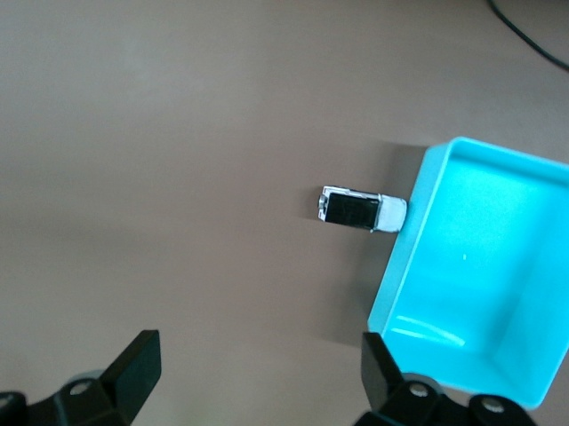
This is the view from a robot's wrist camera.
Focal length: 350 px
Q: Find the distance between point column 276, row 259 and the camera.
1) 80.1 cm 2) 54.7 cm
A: 2
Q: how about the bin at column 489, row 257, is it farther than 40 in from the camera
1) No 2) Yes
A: 1
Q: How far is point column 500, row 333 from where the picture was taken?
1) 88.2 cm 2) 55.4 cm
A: 2
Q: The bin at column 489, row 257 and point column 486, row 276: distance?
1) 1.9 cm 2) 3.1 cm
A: 2
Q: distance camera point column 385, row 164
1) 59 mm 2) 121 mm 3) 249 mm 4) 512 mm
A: 4
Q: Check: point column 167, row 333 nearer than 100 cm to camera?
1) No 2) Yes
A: 2
